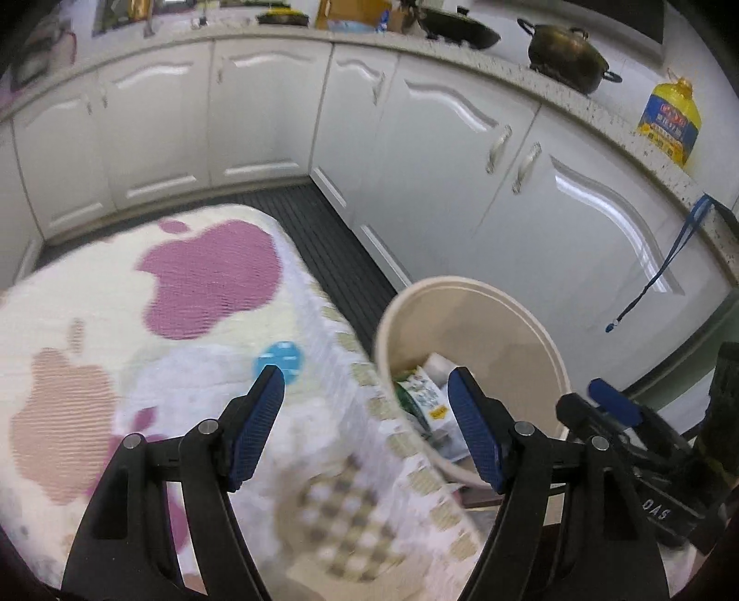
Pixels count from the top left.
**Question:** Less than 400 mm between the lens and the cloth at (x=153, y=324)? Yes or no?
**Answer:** yes

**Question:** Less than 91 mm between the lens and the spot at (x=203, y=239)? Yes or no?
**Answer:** no

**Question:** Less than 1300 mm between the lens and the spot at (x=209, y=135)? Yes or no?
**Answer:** yes

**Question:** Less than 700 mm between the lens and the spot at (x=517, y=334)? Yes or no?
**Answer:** yes

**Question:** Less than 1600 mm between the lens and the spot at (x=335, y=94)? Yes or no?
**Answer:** yes

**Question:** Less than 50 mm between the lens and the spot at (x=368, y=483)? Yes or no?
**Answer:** no

